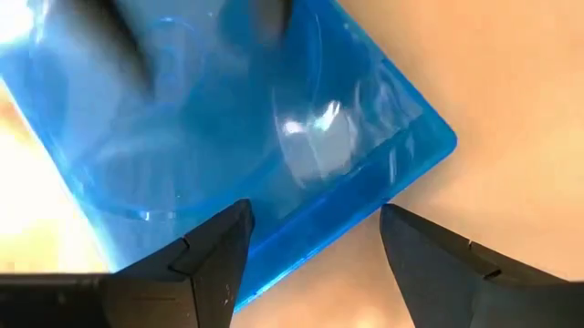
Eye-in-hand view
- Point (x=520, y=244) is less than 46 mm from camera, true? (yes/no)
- No.
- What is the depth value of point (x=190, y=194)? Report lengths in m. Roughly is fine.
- 0.13 m.
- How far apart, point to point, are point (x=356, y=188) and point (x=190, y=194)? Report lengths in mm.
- 70 mm.
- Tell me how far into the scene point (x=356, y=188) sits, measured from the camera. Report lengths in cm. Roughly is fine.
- 12 cm.
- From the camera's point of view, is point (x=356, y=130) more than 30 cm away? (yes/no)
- No.
